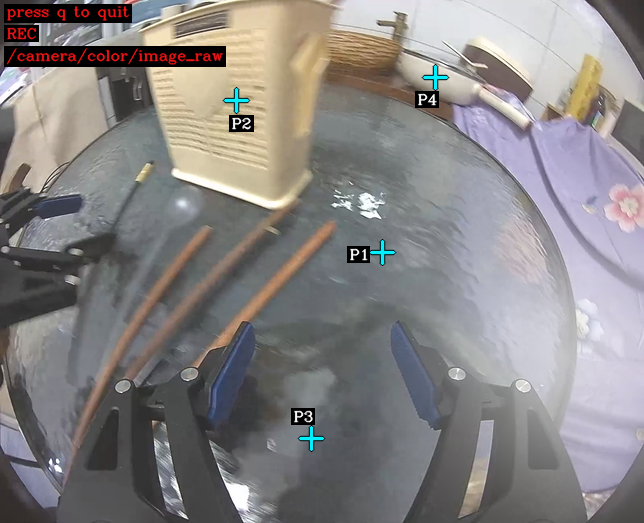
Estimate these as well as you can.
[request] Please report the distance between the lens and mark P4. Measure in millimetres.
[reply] 489 mm
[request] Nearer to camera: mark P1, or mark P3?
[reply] mark P3
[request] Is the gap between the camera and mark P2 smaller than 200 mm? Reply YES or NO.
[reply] YES
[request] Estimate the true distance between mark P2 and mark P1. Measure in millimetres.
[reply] 145 mm
